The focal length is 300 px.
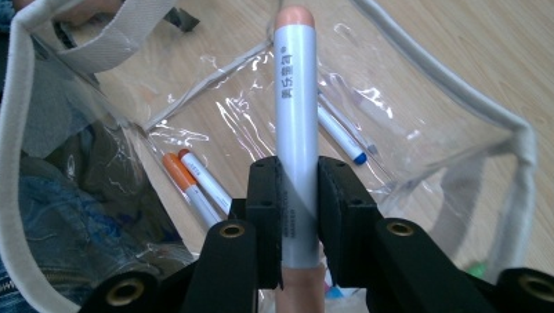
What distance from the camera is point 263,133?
1.129 ft

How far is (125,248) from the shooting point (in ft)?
1.068

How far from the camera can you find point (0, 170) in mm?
129

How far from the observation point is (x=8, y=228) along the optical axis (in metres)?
0.128

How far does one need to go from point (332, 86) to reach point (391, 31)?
22.4 cm

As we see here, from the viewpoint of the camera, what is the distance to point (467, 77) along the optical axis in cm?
36.8

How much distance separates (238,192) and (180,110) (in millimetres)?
119

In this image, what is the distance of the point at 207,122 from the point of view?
347mm

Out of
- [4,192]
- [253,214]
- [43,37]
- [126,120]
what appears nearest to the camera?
[253,214]

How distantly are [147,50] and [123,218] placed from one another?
207 mm

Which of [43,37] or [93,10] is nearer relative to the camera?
[43,37]

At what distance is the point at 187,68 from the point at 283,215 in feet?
1.015

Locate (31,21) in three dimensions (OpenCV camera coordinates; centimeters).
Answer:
(-11.7, -6.4, 14.0)

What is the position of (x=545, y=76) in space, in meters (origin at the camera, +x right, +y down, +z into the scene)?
(0.326, -0.098, 0.370)

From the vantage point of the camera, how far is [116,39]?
0.625 feet

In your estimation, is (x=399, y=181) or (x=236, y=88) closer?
(x=399, y=181)

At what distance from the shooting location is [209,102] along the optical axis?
35.3 centimetres

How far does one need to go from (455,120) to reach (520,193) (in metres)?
0.256

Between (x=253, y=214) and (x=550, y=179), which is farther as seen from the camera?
(x=550, y=179)

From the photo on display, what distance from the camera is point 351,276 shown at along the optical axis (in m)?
0.079

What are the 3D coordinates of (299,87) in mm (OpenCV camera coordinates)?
(9, -28, 121)

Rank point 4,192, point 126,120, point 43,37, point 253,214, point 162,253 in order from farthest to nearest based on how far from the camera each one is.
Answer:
1. point 126,120
2. point 162,253
3. point 43,37
4. point 4,192
5. point 253,214

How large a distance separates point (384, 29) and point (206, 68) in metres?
0.268
